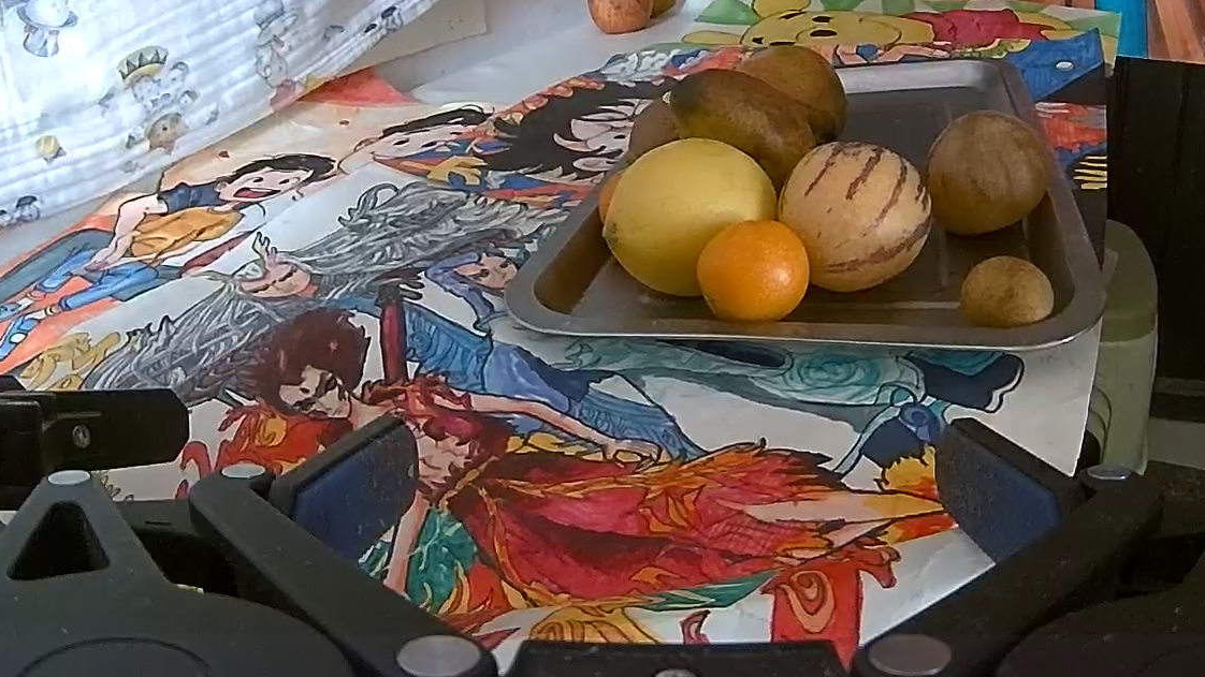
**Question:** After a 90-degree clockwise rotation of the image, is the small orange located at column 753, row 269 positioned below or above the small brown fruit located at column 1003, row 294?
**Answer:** Above

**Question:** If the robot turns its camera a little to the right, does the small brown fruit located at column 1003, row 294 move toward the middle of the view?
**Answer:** Yes

